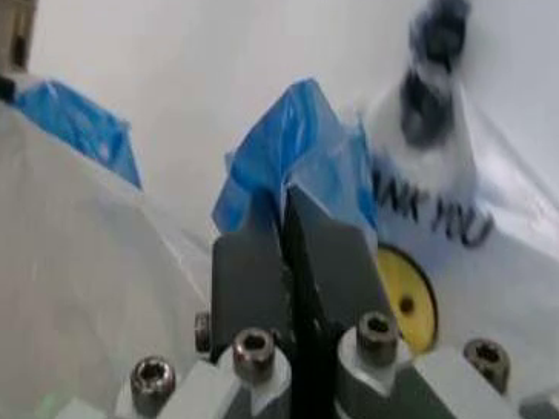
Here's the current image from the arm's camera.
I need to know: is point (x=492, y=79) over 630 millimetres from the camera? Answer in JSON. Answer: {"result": false}
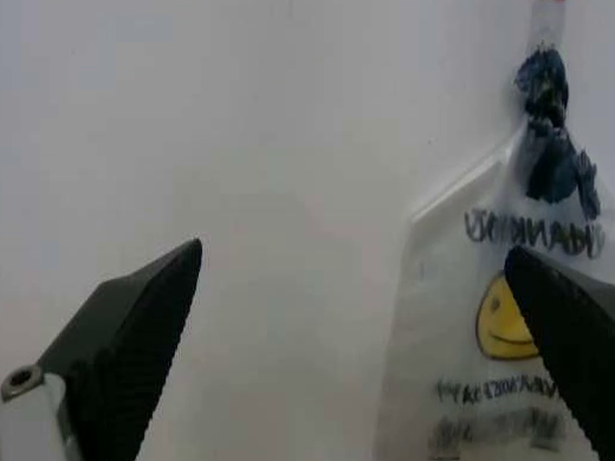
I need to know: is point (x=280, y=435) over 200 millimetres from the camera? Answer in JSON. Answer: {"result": true}
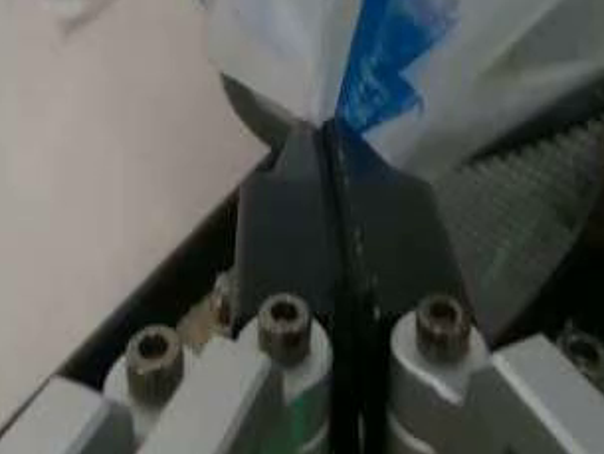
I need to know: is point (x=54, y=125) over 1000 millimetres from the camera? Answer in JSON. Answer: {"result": false}
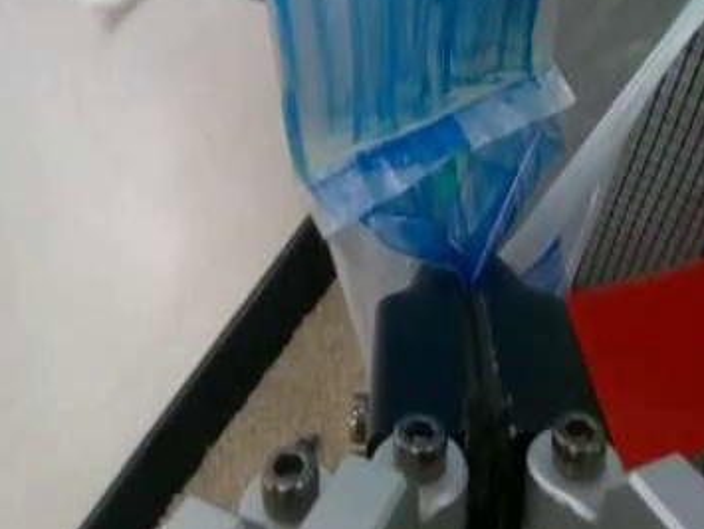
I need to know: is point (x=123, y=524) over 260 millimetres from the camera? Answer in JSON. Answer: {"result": true}
